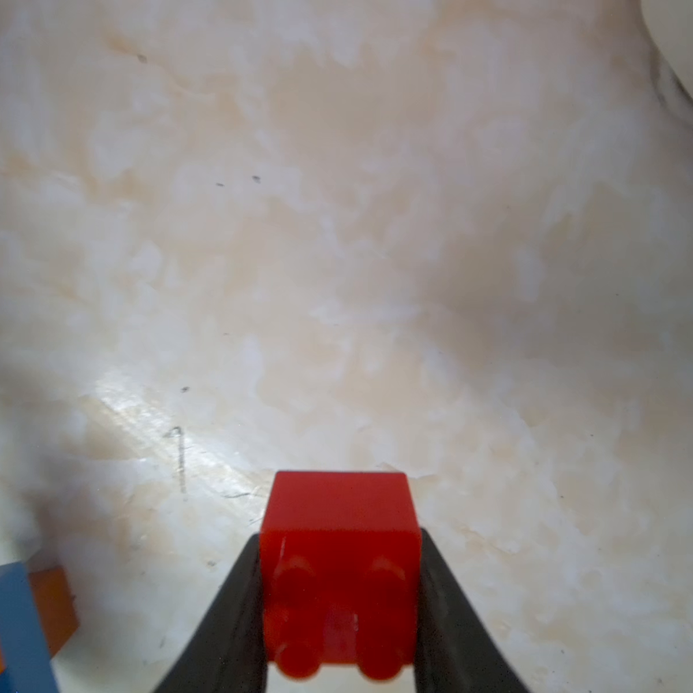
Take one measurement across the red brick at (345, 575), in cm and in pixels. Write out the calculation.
True size: about 3.2 cm
Edges: (262, 574), (419, 576)
Size in the image = sqrt((419 - 262)^2 + (576 - 574)^2) = 157 px
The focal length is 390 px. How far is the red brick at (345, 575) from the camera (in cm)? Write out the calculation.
Depth = focal length * true size / size in the image = 390 * 3.2 / 157 = 7.9 cm
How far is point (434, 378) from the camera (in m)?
0.185
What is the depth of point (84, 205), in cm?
18.4
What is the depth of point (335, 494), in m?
0.089
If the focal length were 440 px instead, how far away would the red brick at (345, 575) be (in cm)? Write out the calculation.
Depth = focal length * true size / size in the image = 440 * 3.2 / 157 = 9.0 cm
